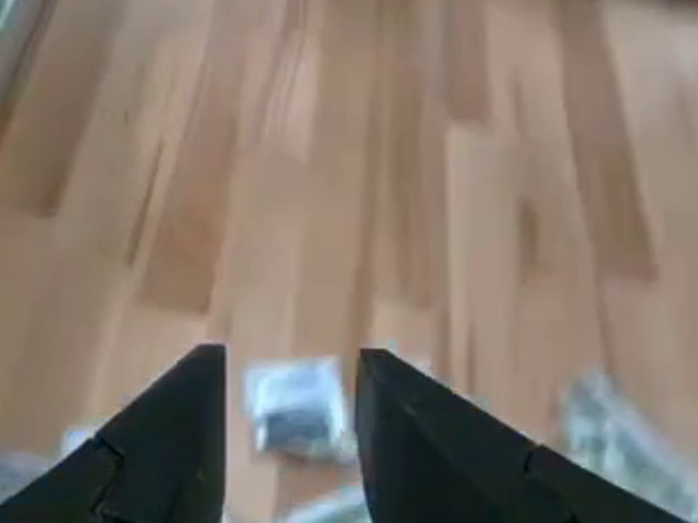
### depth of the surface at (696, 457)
0.418 m

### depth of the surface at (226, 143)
0.450 m

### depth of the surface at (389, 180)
0.467 m

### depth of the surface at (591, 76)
0.568 m

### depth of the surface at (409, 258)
0.440 m

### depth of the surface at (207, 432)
0.079 m

